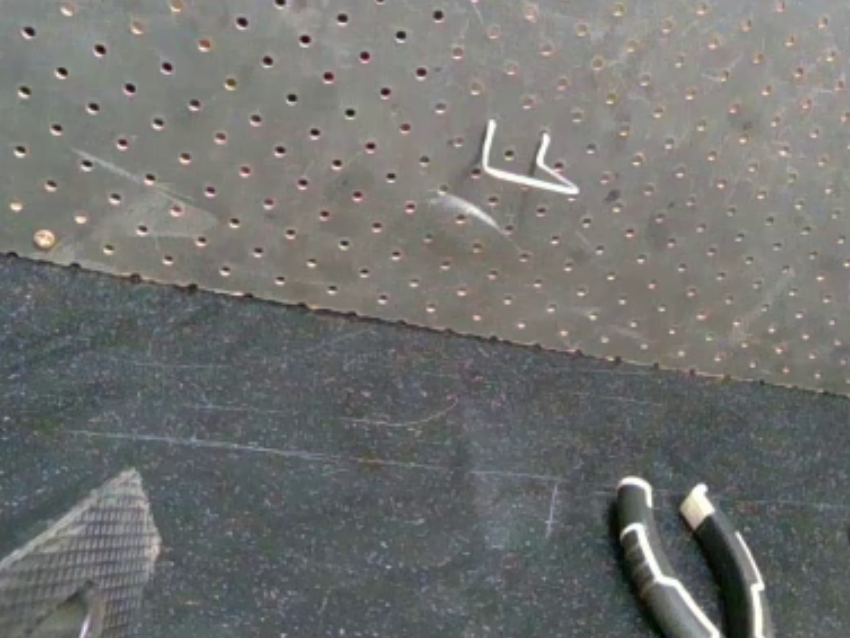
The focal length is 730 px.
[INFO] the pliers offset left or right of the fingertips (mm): 94 right
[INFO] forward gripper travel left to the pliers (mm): 138
